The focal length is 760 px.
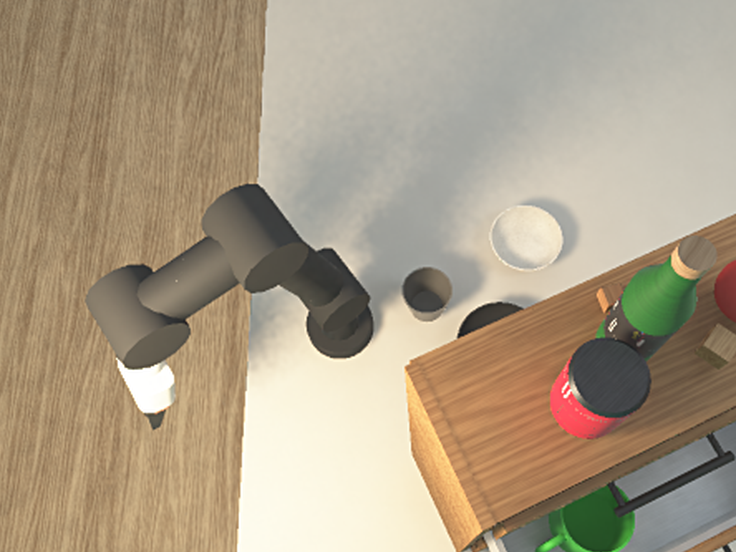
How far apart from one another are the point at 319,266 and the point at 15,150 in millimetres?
1939

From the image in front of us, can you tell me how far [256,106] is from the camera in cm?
262.2

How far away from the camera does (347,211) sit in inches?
59.42

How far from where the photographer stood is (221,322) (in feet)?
7.65

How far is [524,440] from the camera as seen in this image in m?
0.76

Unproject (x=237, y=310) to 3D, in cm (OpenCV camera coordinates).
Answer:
(-39.6, 10.6, 234.3)

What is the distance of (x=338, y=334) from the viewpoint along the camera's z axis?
133.8 cm

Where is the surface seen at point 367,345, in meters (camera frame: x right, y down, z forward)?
(-0.001, 0.127, 1.396)

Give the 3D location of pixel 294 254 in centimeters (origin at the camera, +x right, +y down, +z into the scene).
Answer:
(-9.0, -2.6, 94.0)

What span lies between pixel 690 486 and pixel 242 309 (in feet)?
5.20

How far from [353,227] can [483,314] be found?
310mm

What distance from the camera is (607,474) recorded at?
29.84 inches

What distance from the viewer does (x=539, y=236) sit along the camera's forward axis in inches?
57.36

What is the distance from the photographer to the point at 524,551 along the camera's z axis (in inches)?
38.39

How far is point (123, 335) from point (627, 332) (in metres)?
0.59

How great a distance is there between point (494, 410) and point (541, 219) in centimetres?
75.0

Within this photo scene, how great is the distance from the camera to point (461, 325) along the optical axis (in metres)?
1.36
